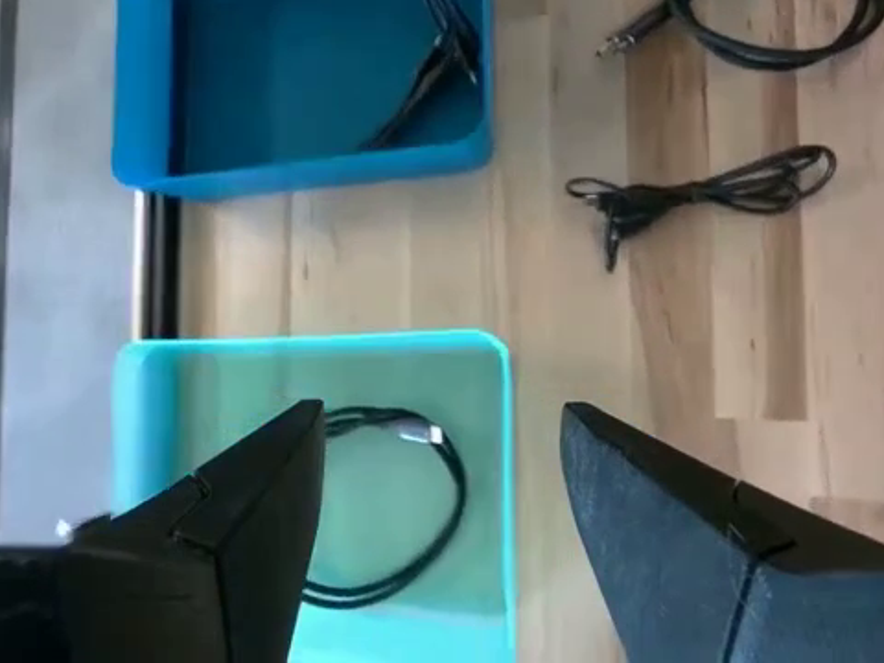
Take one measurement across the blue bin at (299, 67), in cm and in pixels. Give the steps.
Physical size ≈ 25.4 cm
Edges: (115, 100), (490, 100)
Size in the image = 490 - 115 = 375 px
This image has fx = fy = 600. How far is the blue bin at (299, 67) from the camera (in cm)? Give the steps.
Distance from the camera = focal length × physical size / size in the image = 600 × 25.4 / 375 = 40.6 cm
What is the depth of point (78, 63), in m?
1.743
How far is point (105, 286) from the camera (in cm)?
161.9
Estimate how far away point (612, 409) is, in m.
0.348
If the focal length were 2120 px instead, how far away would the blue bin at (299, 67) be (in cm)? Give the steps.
Distance from the camera = focal length × physical size / size in the image = 2120 × 25.4 / 375 = 143.6 cm
